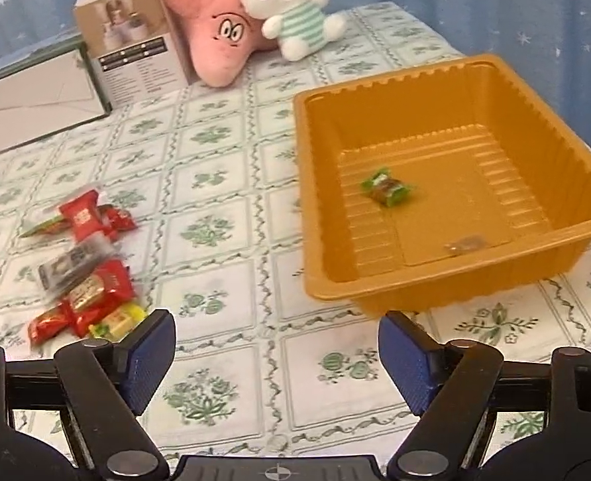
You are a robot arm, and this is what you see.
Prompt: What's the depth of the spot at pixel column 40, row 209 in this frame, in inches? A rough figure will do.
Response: around 22 inches

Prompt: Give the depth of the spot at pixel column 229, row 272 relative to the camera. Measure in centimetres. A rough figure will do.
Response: around 40 centimetres

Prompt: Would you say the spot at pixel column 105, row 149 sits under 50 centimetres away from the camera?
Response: no

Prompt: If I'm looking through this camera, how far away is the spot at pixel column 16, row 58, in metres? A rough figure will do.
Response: around 0.72 metres

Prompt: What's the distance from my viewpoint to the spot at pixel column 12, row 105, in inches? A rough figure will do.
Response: around 27 inches

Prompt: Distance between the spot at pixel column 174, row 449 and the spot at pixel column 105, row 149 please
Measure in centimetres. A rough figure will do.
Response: around 46 centimetres

